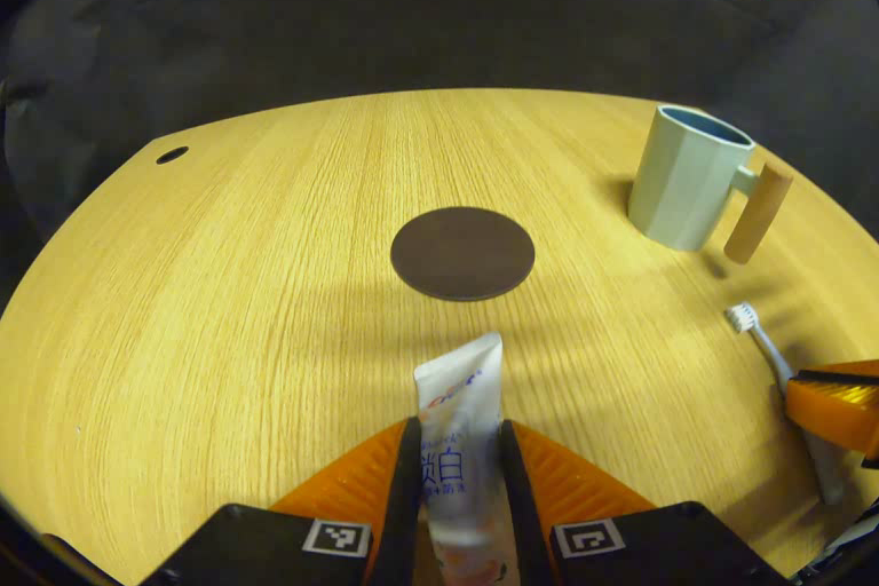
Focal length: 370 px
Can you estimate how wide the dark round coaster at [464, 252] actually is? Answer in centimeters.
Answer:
About 9.5 cm.
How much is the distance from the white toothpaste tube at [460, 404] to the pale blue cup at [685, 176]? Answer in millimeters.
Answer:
About 205 mm.
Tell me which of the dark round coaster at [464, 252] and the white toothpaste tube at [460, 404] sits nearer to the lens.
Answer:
The white toothpaste tube.
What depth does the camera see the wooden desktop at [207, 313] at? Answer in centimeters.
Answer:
About 19.9 cm.
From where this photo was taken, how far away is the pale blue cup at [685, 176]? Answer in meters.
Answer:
About 0.196 m.
